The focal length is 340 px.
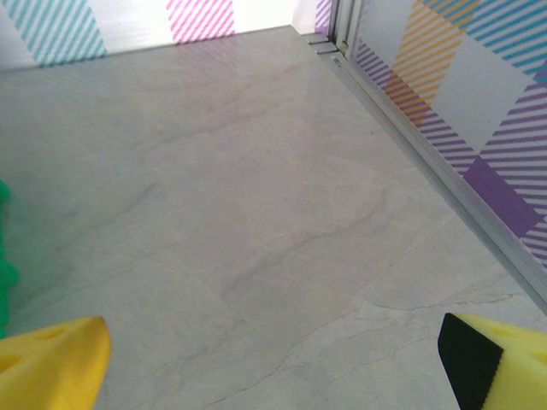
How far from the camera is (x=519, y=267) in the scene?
285mm

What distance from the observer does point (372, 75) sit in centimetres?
50.6

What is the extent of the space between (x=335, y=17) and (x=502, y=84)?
0.958 feet

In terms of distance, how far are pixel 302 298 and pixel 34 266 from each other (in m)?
0.20

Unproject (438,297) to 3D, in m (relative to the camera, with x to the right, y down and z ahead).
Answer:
(0.123, 0.067, 0.243)

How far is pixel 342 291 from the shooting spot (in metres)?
0.25

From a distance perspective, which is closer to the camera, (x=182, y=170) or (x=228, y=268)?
(x=228, y=268)

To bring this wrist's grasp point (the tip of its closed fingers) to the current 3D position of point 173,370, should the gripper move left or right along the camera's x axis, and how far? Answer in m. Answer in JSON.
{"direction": "left", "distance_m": 0.063}

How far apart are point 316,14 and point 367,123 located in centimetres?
24.9

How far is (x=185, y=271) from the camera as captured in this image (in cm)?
25.4

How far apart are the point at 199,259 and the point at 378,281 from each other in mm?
137

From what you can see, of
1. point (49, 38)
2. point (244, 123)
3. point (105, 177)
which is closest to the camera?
point (105, 177)

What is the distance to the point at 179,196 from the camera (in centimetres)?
29.9

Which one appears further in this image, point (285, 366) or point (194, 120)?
point (194, 120)

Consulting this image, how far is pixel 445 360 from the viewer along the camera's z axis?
0.301 feet

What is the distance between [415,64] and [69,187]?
1.361 ft

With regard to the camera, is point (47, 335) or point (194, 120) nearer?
point (47, 335)

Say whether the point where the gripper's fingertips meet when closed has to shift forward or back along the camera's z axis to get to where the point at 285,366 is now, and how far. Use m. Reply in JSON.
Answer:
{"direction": "forward", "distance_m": 0.121}

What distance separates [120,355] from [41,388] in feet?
0.55

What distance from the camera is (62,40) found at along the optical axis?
41.7cm

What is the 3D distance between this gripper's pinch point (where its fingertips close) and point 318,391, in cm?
14.1

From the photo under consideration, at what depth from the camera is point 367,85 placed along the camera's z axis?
44.3 centimetres

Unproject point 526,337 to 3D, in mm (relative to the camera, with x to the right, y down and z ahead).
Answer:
(57, 29, 74)

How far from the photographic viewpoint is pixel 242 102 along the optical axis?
1.265 ft

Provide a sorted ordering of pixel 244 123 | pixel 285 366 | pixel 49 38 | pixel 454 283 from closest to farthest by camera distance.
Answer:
1. pixel 285 366
2. pixel 454 283
3. pixel 244 123
4. pixel 49 38

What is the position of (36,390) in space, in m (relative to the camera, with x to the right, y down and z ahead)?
(-0.047, 0.037, 0.066)

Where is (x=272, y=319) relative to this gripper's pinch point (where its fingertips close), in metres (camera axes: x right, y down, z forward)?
(0.000, 0.044, 0.140)
